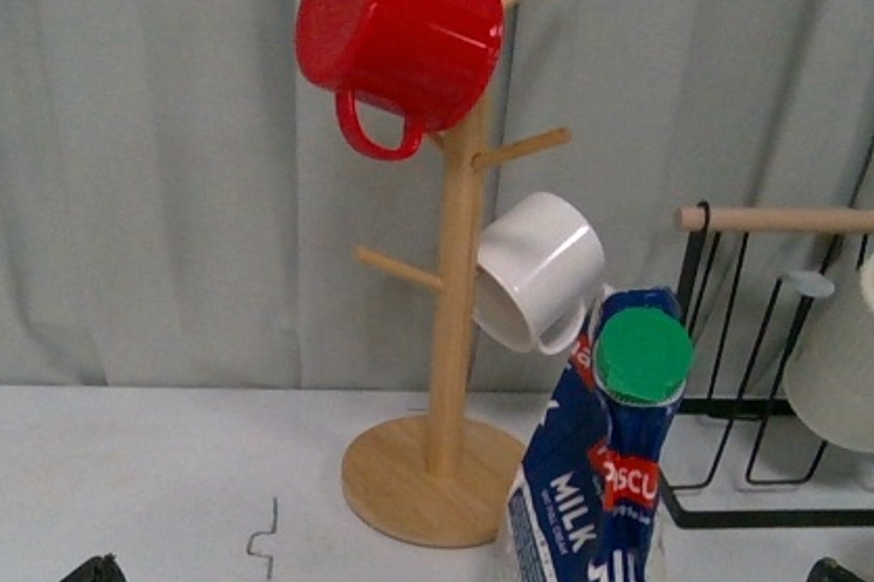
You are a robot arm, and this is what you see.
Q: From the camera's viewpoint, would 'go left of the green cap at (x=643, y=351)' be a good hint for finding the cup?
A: yes
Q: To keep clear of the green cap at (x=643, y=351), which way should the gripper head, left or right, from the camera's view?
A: left
